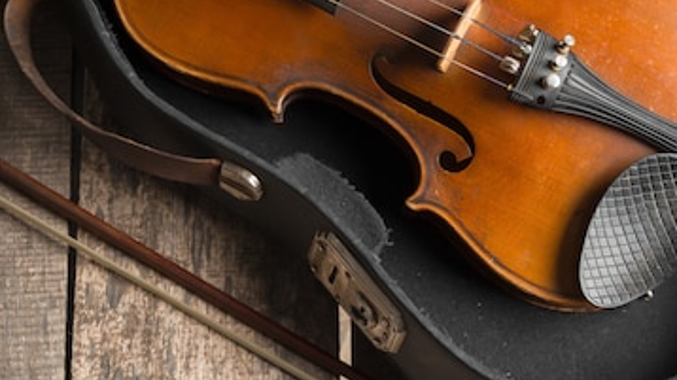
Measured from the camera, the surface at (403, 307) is 1056 millimetres away.
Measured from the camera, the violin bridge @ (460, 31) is 1045 millimetres away.
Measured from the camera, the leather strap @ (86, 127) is 1114 millimetres away.
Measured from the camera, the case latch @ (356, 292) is 1084 millimetres away.
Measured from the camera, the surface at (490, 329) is 1085 millimetres away.
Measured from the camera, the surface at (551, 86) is 1028 millimetres away.
